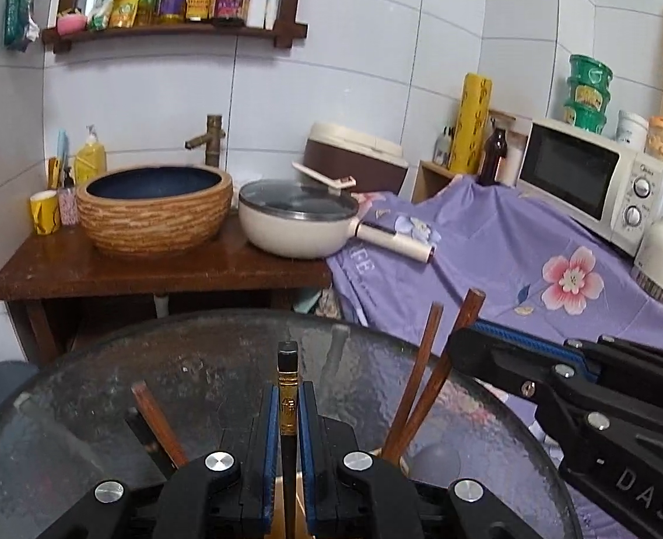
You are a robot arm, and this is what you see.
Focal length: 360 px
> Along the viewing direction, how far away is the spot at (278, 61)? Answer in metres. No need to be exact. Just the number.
0.95
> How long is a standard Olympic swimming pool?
50 metres
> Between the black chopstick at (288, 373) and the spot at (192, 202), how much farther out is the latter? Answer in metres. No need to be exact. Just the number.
0.56
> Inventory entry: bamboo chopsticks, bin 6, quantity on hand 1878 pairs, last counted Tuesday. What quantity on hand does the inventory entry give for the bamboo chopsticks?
1878 pairs
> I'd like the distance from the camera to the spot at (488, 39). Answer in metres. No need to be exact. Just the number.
1.07
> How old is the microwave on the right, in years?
I can't tell the microwave's age from the photo.
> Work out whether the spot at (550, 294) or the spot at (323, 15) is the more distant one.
spot at (323, 15)
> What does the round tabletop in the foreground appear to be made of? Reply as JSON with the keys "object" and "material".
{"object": "round tabletop", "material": "glass"}
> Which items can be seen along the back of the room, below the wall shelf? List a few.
Basin, tap, lidded pan, pump bottles, microwave
